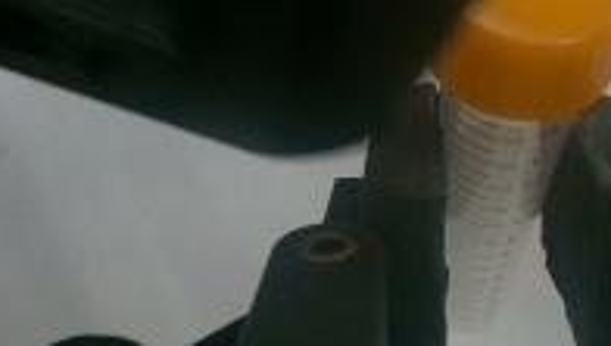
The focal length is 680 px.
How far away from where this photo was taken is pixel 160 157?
0.821 ft

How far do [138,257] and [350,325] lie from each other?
17.8 centimetres

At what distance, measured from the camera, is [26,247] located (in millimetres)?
240

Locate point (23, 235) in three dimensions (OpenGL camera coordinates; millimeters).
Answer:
(-89, -20, -242)

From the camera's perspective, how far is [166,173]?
24.6 centimetres

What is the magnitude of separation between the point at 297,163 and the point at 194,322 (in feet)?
0.20

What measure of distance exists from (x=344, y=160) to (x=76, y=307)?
94mm

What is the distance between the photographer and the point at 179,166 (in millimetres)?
247

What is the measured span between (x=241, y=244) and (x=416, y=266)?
0.15 metres

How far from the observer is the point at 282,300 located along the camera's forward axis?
6.6 centimetres

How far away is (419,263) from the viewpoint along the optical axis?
7.6cm

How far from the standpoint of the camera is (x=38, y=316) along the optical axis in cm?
22.5

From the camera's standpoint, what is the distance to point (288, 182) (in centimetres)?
23.6

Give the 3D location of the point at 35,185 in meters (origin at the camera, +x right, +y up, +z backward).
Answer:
(-0.089, -0.004, -0.252)

